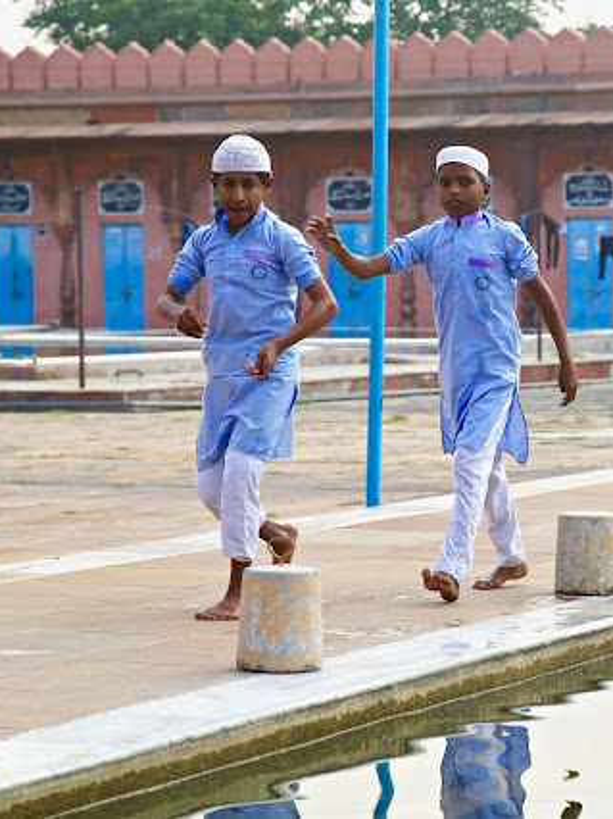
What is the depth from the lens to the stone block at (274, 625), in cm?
571.5
